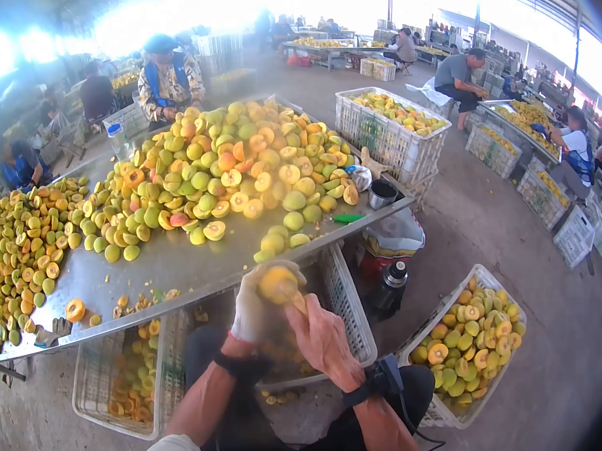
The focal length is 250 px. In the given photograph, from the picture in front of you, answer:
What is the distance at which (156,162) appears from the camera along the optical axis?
0.731 m

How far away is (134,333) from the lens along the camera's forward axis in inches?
31.22

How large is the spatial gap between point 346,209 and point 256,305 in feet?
1.691

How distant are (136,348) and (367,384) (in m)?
0.905

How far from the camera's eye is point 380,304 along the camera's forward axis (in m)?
0.874

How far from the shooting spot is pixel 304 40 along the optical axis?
458.3 centimetres

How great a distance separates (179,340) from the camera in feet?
2.432

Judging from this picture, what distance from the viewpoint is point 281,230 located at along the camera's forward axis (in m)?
0.699

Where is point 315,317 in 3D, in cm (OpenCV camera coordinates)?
(2.3, 13.9, 35.6)

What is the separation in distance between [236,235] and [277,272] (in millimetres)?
371

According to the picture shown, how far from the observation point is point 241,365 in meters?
0.351

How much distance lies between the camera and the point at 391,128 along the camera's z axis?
3.288 feet

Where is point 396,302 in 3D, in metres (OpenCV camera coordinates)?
(0.364, 0.289, 0.850)

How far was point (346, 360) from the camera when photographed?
340mm

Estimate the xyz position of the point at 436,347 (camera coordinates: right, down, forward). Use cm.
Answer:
(42.8, 37.3, 60.9)
